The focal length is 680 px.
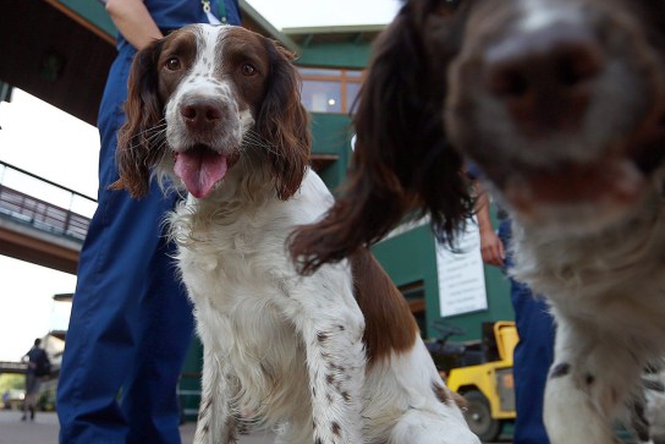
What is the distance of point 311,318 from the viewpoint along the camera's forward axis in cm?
214

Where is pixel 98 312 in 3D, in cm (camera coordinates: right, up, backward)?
(-98, -38, -293)

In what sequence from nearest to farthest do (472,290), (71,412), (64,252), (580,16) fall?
1. (580,16)
2. (71,412)
3. (472,290)
4. (64,252)

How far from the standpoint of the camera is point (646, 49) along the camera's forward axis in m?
0.87

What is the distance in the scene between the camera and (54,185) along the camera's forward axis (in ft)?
68.5

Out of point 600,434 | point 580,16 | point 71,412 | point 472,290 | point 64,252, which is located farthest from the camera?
point 64,252

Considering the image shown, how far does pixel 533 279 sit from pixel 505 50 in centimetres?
51

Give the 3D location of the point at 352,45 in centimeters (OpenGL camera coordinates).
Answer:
(61, 521, -2019)

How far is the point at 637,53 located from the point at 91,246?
266 cm

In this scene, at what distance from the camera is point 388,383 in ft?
7.66

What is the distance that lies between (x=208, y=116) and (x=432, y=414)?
1.28m

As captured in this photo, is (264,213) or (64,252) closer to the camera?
(264,213)

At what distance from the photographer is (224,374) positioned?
242cm

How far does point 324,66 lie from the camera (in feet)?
64.4

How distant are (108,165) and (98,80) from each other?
48.6ft

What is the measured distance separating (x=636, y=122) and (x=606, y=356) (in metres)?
0.61

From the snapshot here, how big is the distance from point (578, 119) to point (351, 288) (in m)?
1.53

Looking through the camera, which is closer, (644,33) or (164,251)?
(644,33)

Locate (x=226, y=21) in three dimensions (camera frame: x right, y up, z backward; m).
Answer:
(-0.53, 1.01, -3.46)

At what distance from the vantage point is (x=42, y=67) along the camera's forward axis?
16.4 metres

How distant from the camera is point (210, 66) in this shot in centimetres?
266

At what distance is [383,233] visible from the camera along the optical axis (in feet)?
4.92

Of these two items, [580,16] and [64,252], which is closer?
[580,16]
